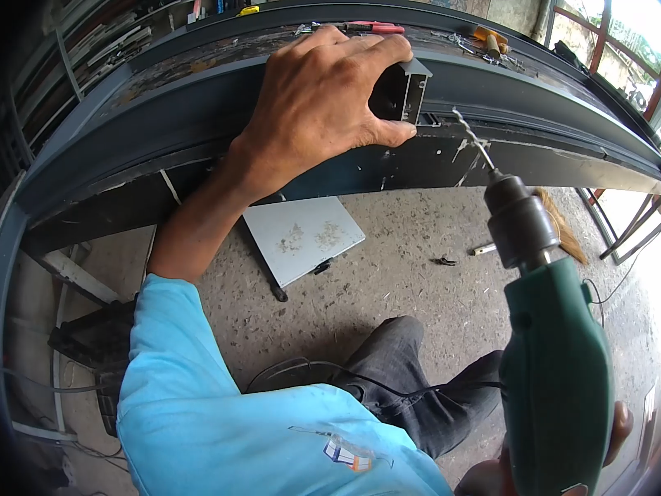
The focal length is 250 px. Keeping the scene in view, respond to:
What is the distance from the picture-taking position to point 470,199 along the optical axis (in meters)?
1.10

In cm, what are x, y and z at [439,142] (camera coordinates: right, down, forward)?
(10.0, -9.9, 20.5)

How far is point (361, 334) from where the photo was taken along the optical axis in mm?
835

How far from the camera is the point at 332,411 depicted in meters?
0.37

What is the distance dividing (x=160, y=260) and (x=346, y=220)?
2.762 ft

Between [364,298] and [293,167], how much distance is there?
31.66 inches

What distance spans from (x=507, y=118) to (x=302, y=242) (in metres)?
0.84

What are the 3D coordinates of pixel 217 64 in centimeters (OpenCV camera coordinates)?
(-19.5, -29.9, 30.5)

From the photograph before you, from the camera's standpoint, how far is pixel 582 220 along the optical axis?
103.0cm

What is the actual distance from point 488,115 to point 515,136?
1.46 inches

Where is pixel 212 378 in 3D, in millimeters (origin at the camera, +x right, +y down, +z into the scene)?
(-113, 121, 196)

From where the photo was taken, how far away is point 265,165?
0.15 meters

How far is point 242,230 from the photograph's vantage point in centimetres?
105.3

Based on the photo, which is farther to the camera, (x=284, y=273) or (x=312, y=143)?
(x=284, y=273)

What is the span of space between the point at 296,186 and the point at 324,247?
2.384 feet

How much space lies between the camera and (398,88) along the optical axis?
17.7 centimetres

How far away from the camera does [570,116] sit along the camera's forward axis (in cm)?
19.9

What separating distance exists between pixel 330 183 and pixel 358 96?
116mm

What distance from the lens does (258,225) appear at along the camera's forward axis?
3.272ft
